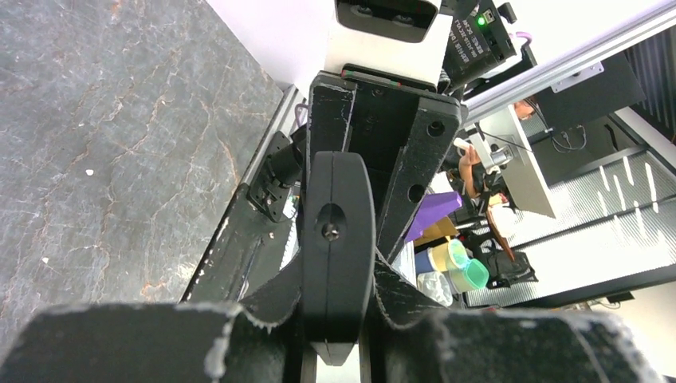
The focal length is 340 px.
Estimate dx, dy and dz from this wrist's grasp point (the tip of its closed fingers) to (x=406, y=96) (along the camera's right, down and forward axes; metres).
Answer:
(0.033, -0.066, 0.018)

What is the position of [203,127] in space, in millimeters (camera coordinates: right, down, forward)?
(-209, -97, 513)

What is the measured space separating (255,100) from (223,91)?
0.270 feet

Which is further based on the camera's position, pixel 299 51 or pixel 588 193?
pixel 588 193

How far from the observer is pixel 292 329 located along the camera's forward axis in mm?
70

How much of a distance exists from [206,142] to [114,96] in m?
0.128

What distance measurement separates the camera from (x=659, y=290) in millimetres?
3092

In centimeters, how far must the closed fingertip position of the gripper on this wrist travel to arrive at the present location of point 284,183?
46.1

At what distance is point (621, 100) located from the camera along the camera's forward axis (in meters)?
0.869

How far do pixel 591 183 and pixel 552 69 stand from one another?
155.10 inches

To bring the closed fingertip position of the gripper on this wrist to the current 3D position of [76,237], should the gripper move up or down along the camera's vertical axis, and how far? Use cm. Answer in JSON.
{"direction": "down", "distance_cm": 2.3}

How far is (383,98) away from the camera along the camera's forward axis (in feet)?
0.554

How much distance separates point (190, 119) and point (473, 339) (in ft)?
1.752

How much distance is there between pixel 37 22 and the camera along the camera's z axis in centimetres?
36.5

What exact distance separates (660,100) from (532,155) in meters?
3.651

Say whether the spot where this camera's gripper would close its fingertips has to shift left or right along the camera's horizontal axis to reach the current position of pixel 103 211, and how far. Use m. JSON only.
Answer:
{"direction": "left", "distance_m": 0.239}

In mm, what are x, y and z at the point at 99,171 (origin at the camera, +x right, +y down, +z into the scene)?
(-255, -21, 355)

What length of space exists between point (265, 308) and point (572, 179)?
4783mm

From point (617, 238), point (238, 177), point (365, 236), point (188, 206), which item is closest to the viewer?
point (365, 236)

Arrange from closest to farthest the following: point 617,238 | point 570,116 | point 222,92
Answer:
1. point 222,92
2. point 570,116
3. point 617,238

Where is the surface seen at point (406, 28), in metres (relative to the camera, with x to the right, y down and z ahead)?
(0.029, -0.074, 0.156)

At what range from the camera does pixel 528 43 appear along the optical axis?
73.9cm

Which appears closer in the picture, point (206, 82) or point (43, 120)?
point (43, 120)

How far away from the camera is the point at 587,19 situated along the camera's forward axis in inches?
27.24

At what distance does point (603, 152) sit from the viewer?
379.4cm

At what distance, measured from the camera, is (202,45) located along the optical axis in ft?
1.934

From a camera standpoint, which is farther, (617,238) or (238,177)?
(617,238)
